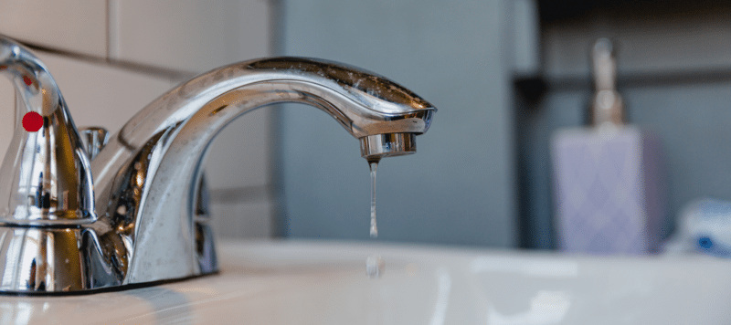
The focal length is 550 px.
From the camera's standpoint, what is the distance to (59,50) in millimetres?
361

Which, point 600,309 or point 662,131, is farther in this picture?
point 662,131

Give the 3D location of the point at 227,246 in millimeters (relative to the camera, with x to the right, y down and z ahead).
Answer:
(-121, 74, 483)

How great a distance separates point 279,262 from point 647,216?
14.7 inches

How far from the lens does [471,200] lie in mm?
576

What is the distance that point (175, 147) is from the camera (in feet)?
0.93

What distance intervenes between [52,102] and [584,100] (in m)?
0.60

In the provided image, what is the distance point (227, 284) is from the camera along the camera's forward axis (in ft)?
1.03

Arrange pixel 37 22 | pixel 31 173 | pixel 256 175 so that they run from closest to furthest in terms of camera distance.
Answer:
1. pixel 31 173
2. pixel 37 22
3. pixel 256 175

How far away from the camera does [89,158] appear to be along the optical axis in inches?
11.2

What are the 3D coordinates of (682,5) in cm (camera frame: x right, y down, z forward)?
(37, -18, 64)

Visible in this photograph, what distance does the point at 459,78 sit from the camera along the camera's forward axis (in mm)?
581

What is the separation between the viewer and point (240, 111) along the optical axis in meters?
0.29

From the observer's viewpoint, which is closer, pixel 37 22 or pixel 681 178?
pixel 37 22

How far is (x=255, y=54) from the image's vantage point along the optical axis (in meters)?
0.59

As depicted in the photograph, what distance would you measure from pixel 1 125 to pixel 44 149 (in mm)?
95

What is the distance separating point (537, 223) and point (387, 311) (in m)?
0.39

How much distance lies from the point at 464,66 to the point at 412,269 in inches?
10.6

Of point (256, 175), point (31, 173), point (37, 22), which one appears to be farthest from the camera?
point (256, 175)

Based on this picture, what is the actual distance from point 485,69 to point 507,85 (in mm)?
28

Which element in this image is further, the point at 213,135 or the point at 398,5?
the point at 398,5

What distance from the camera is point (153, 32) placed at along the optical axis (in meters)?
0.44

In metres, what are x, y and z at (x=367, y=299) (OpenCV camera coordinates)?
(0.00, 0.09, 0.35)
